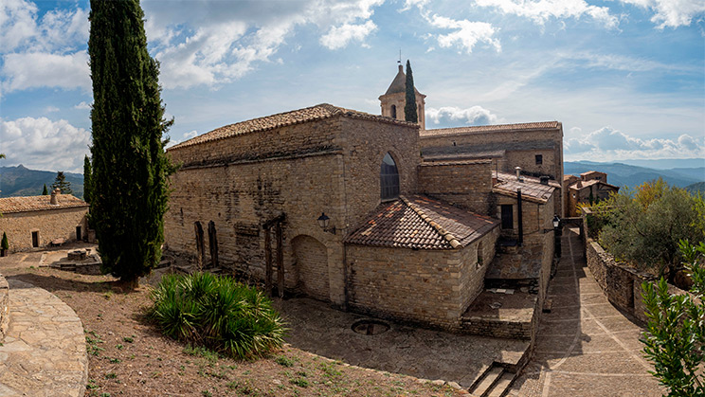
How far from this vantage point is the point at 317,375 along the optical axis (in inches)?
315

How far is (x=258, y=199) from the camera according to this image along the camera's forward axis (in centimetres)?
1650

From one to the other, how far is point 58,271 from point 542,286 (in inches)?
675

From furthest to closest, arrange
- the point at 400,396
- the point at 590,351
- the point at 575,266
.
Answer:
the point at 575,266 → the point at 590,351 → the point at 400,396

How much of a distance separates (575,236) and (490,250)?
1922 cm

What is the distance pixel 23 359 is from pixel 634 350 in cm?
1438

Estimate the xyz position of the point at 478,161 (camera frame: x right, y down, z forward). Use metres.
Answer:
(5.30, -1.56, 16.52)

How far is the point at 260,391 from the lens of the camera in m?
6.41

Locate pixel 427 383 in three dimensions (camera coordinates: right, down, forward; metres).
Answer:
(1.69, 4.14, 8.77)

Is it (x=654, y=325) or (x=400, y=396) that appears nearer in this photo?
(x=654, y=325)

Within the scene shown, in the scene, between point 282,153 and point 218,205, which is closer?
point 282,153

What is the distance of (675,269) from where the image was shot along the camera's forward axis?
1484 cm

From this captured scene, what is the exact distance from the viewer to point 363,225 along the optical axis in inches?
558

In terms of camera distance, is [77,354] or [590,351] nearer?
[77,354]

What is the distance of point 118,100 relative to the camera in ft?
35.6

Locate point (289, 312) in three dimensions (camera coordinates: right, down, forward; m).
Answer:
(-2.24, 4.05, 13.92)

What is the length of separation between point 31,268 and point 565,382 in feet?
53.6

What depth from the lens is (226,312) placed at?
8375 mm

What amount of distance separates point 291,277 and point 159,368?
959 cm

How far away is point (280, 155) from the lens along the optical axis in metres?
15.5

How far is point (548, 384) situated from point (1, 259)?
31.8 m

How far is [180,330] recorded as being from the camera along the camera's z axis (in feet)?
26.0

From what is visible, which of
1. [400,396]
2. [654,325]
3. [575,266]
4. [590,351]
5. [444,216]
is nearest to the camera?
[654,325]
